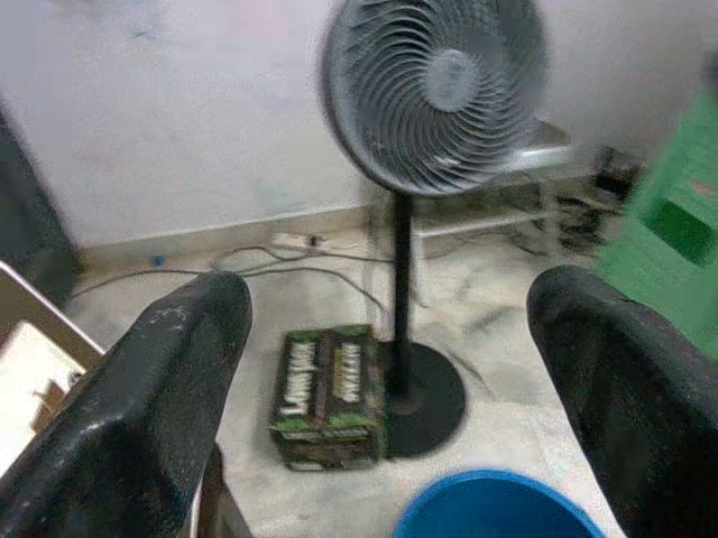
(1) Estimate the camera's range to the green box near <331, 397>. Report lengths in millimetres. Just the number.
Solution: 811
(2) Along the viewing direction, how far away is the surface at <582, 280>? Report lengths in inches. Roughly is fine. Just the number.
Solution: 4
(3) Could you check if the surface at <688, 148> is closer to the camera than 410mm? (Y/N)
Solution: N.
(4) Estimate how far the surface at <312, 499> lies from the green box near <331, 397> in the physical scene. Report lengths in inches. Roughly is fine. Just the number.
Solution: 8
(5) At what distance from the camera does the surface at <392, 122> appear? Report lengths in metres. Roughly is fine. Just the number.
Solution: 0.50
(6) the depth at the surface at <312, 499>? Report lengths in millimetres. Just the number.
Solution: 821
